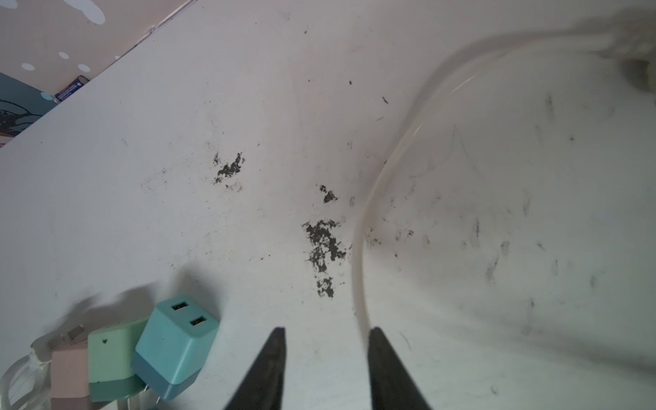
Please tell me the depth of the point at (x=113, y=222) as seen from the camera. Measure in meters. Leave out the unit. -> 0.210
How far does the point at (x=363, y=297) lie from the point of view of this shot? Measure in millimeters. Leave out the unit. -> 150
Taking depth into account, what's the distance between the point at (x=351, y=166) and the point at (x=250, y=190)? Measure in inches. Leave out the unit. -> 3.0
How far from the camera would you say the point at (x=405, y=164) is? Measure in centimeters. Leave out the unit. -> 14.7
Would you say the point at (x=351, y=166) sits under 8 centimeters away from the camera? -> no
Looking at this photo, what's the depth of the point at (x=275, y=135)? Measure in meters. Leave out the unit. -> 0.172
